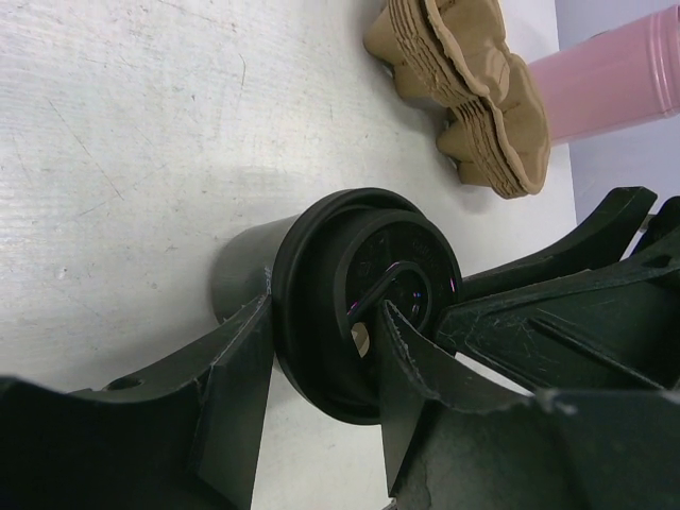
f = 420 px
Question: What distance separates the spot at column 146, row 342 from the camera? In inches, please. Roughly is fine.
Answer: 8 inches

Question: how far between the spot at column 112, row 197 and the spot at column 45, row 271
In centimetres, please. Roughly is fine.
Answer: 4 centimetres

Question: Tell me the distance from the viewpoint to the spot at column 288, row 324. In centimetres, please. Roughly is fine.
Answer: 14 centimetres

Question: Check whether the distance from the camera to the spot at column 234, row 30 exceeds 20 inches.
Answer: No

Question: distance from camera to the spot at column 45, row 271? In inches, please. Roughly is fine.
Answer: 7 inches

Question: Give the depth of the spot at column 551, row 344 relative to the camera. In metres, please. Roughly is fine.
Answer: 0.16 metres

